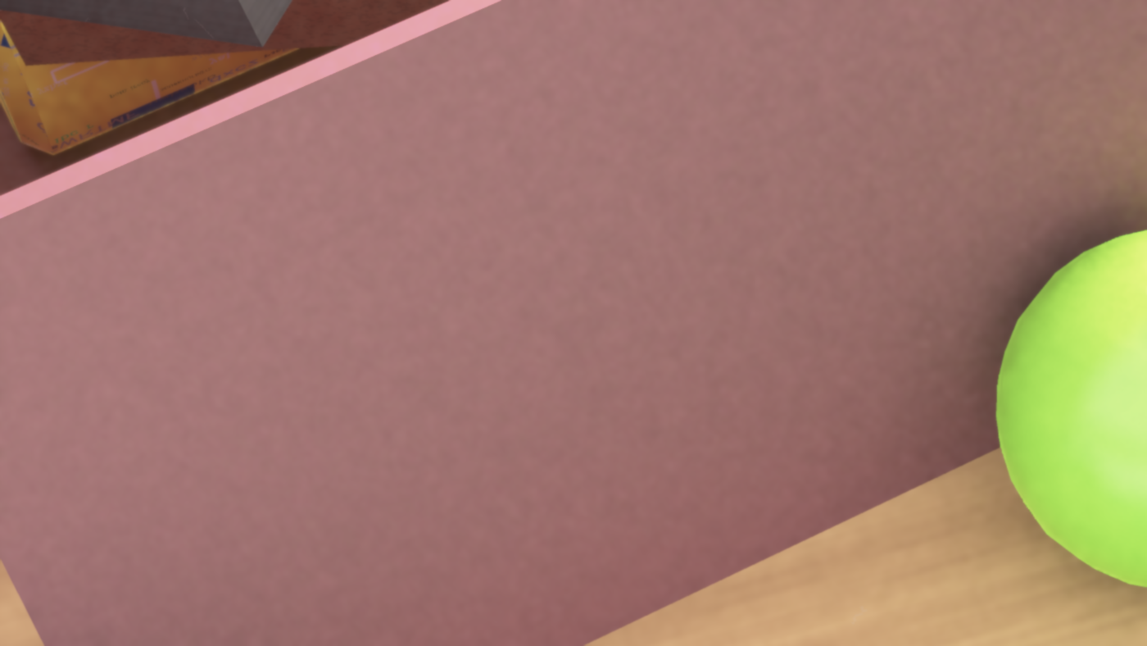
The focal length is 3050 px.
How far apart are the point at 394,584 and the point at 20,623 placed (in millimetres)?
114

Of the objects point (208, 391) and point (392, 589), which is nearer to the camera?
point (208, 391)

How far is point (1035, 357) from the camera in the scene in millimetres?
602

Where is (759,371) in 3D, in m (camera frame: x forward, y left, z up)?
(0.618, -0.038, -0.010)

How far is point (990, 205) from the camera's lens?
0.61 meters

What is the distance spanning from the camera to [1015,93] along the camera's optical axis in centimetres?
59.8

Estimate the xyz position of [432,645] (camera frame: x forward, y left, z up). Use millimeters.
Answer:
(628, 29, -66)

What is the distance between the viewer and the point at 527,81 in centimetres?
54.5

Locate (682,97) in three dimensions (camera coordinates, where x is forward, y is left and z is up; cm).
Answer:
(56.3, -2.0, 4.2)

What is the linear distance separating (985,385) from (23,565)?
209 mm

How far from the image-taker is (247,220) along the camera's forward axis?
1.768 ft

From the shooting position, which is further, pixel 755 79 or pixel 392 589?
pixel 392 589

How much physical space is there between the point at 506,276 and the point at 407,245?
24mm

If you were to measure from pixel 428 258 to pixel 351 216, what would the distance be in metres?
0.02

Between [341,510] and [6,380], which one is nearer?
[6,380]

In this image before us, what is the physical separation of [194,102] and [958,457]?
24.1cm

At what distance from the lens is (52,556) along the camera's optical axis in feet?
1.87

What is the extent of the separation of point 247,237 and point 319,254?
1.5 cm

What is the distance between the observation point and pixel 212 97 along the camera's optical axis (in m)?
0.79

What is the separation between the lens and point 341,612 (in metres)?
0.61

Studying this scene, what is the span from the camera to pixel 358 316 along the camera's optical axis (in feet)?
1.85
